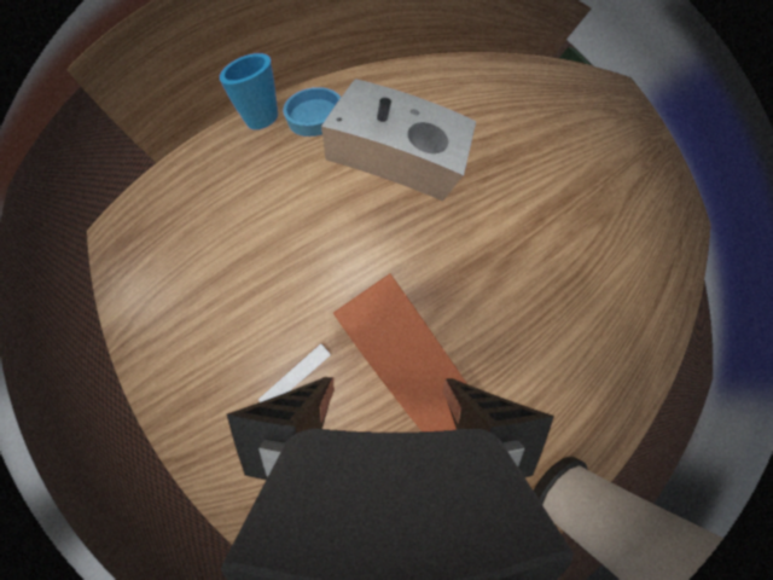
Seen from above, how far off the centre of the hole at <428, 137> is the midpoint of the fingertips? 19 centimetres.
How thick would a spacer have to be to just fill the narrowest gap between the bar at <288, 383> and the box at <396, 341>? 2 centimetres.
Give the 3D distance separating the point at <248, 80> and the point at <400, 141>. 15 centimetres.
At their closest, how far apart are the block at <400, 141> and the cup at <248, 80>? 7 centimetres.
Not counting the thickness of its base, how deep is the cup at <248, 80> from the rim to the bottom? 7 centimetres.
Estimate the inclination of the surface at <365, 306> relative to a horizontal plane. 0 deg.
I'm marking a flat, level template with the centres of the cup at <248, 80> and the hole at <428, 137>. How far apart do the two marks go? 18 centimetres.
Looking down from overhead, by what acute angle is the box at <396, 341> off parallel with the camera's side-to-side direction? 54 deg.
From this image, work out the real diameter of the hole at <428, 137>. 4 centimetres.
